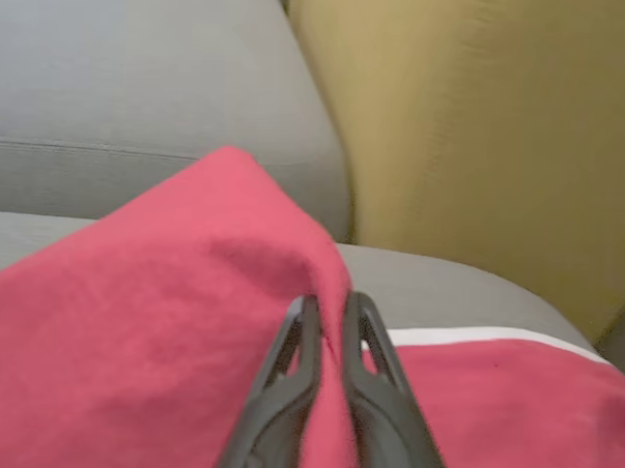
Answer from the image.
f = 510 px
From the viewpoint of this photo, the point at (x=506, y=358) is 20.3 centimetres away.
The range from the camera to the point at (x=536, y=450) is 17.5 centimetres.
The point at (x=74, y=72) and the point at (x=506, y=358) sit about 46.4 centimetres from each other.
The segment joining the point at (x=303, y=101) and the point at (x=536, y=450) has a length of 48.5 centimetres.
